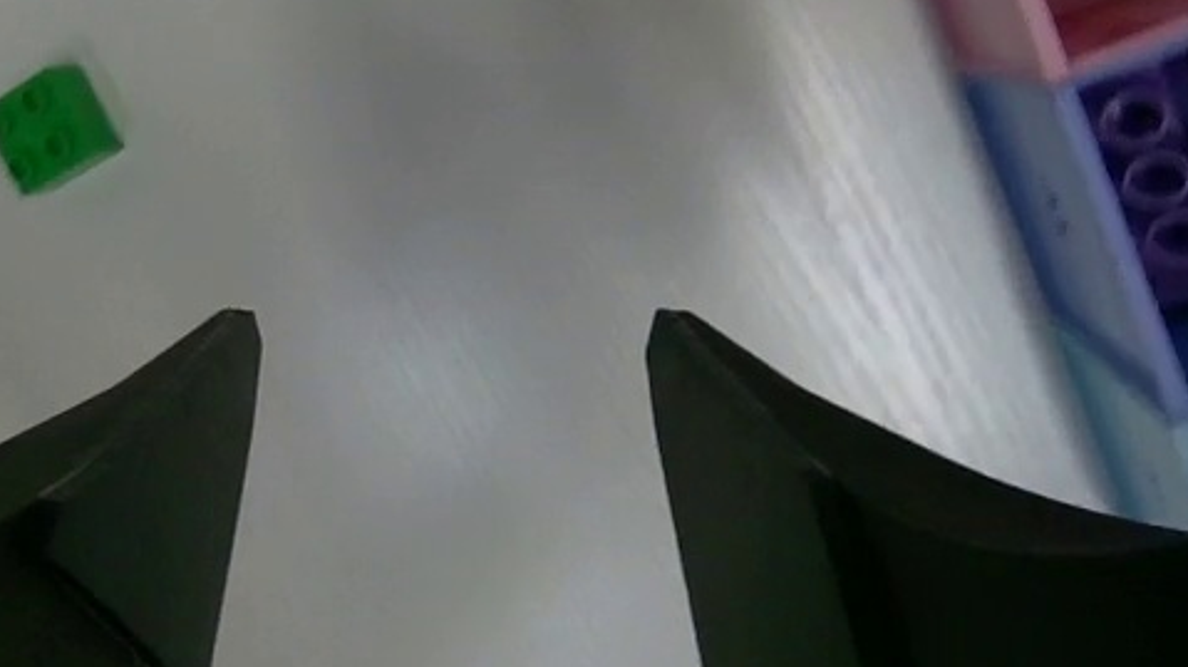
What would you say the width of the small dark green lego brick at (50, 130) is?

0.035 metres.

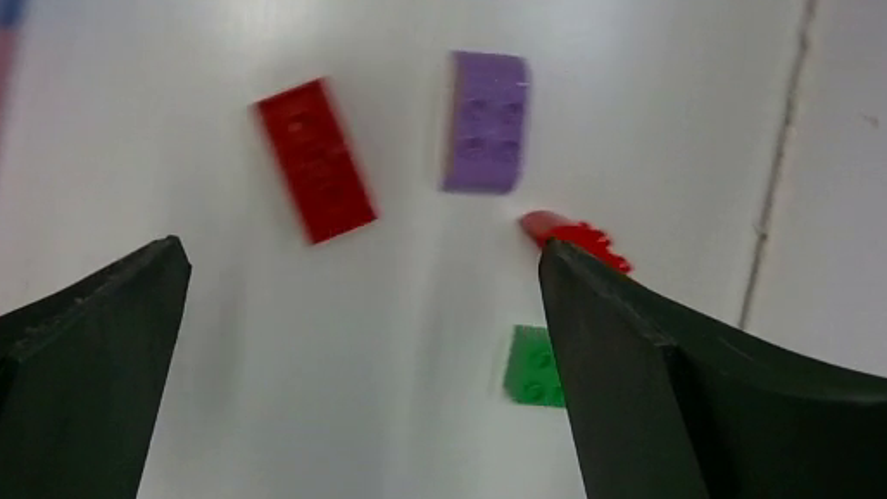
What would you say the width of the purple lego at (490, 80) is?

0.031 metres.

